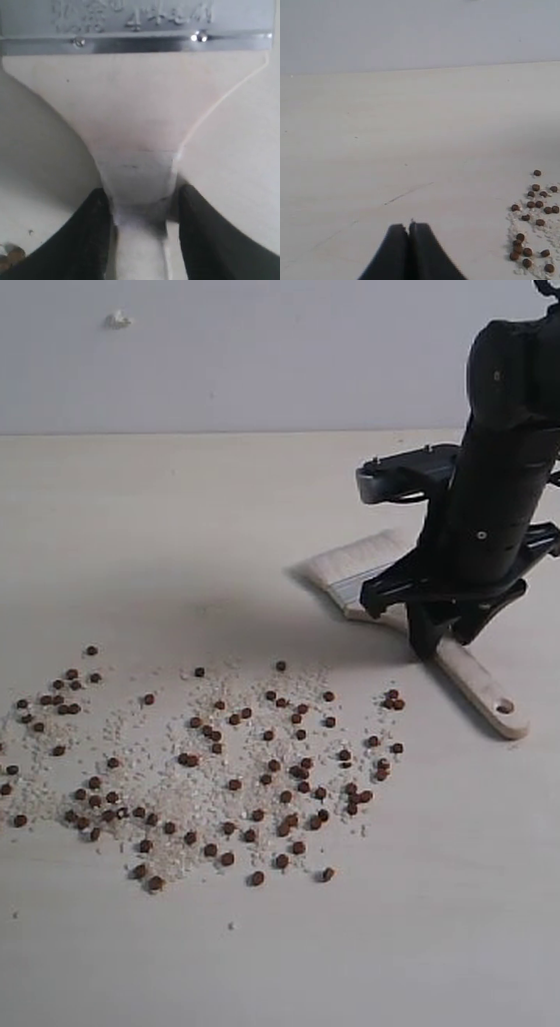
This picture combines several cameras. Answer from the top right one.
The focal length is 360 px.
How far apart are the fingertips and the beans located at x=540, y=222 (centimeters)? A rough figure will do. 27 centimeters.
